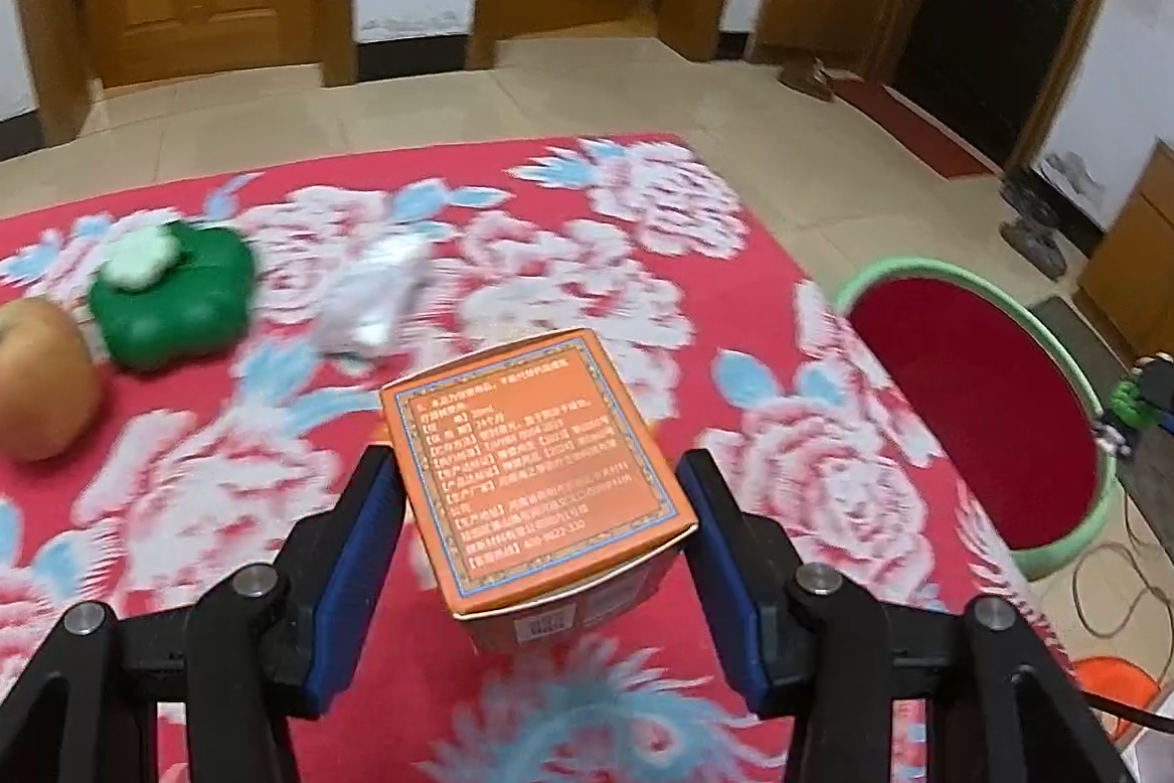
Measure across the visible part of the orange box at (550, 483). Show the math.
True span ≈ 4.3 cm
Endpoints: (420, 530), (656, 446)
Span in the image = √((656 − 420)² + (530 − 446)²) = 251 px
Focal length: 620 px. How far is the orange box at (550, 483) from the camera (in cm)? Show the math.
Depth = focal length × true span ÷ span in the image = 620 × 4.3 ÷ 251 = 10.6 cm
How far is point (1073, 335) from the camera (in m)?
1.274
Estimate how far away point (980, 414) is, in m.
0.429
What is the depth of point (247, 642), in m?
0.061
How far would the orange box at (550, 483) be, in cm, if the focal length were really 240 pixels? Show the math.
Depth = focal length × true span ÷ span in the image = 240 × 4.3 ÷ 251 = 4.1 cm
